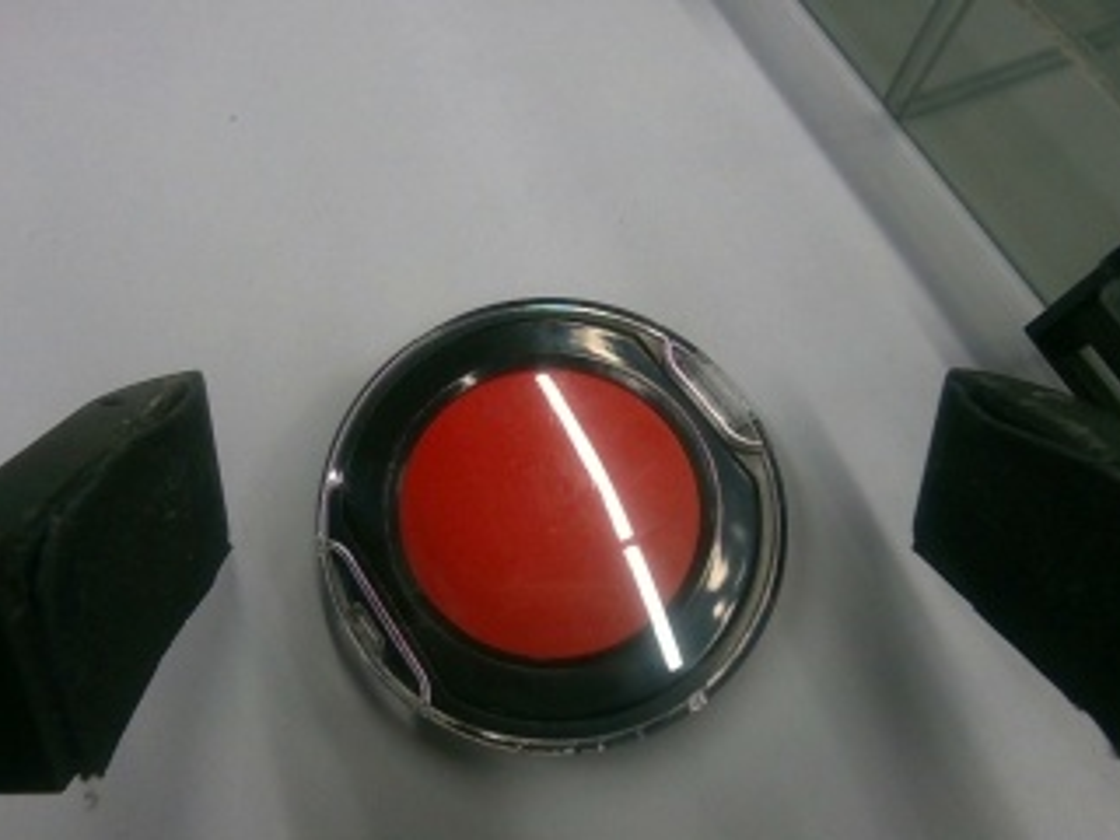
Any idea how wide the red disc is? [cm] 4.0
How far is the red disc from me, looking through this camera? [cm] 10.3
